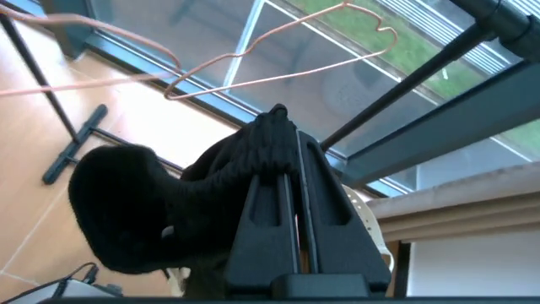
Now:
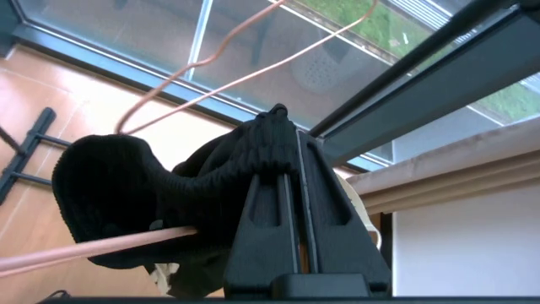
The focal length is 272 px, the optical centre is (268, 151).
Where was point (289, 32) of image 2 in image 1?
[322, 56]
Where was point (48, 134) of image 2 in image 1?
[99, 127]
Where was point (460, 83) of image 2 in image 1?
[484, 115]
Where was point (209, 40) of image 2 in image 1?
[248, 58]
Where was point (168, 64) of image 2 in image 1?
[211, 78]
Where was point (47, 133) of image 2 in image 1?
[99, 126]
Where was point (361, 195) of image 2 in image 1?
[379, 218]
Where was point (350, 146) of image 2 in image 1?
[371, 169]
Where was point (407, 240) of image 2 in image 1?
[424, 271]
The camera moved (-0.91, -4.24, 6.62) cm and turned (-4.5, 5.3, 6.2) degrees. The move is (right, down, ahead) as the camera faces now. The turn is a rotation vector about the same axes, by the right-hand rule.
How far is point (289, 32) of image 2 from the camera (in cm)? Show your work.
In image 1: (322, 56)
Lens distortion: small
Without the rotation = (322, 56) rotated by (4.5, -5.3, -6.2) degrees = (286, 29)
Disparity in x = 286 − 289 = -3 px, too small to triangulate
Estimated depth ≈ 93.4 cm
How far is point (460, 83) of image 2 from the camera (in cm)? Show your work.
In image 1: (484, 115)
Lens distortion: small
Without the rotation = (484, 115) rotated by (4.5, -5.3, -6.2) degrees = (443, 75)
Disparity in x = 443 − 460 = -17 px
Pixels from centre = 443 − 268 = 175 px
Depth = (focal length × move right − pixels from centre × move ahead) ÷ disparity = (272 × (-0.91) − 175 × 6.62) ÷ (-17) = (-247.52 − 1158.5) ÷ (-17) = -1406.02 ÷ (-17) = 82.7 cm
